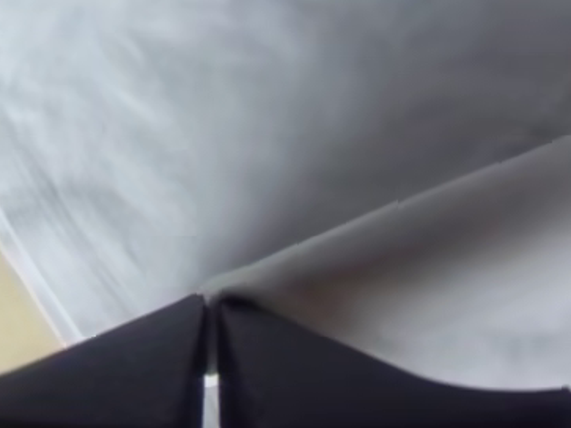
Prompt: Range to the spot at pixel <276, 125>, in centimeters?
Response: 17.6 centimeters

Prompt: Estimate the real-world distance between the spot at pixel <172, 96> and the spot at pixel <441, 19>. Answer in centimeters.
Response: 10.7 centimeters

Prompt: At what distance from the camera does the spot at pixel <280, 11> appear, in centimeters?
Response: 19.0 centimeters

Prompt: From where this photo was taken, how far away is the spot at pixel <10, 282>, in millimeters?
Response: 153 millimeters

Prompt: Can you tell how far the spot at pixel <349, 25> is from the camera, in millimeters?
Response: 191 millimeters

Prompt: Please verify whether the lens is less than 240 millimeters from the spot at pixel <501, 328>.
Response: yes

